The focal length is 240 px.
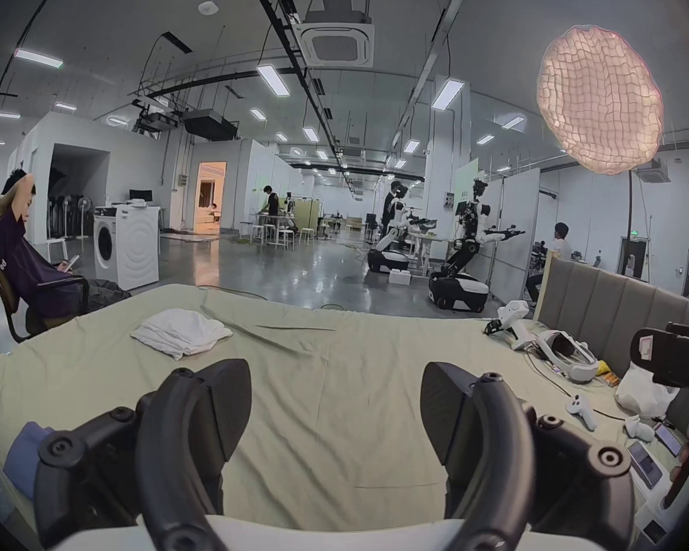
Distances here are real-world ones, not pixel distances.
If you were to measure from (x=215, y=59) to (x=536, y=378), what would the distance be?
6.553 metres

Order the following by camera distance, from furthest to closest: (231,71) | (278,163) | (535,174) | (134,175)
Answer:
(278,163) → (134,175) → (231,71) → (535,174)

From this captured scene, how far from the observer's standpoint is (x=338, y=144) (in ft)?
23.535

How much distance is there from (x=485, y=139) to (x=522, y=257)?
5.350 m

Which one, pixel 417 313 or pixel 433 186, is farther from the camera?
pixel 433 186

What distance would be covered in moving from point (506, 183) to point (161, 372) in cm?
397.6

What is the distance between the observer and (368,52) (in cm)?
236.3

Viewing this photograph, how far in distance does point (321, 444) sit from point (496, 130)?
26.967ft

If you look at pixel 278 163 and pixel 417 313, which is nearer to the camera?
pixel 417 313

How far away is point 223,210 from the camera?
6.502 metres

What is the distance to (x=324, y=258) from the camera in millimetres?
4784

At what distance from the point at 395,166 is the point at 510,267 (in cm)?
521.1

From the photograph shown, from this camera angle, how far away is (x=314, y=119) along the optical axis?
6364 mm

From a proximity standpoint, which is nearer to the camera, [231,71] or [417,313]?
[417,313]

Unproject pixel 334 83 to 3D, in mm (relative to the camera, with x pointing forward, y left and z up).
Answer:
(5323, 245, 5296)

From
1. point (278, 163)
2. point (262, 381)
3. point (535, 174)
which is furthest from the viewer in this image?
point (278, 163)

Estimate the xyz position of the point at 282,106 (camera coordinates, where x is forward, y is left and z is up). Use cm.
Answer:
(588.3, 183.2, 496.3)

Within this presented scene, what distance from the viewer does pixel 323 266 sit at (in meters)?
4.221

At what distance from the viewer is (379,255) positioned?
13.296 ft

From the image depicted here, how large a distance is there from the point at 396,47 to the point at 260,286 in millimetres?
5392

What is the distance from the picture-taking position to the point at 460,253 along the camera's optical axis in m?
2.631

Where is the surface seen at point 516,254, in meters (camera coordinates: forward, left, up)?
(2.576, -2.176, 0.229)

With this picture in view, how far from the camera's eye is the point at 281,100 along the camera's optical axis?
220.20 inches
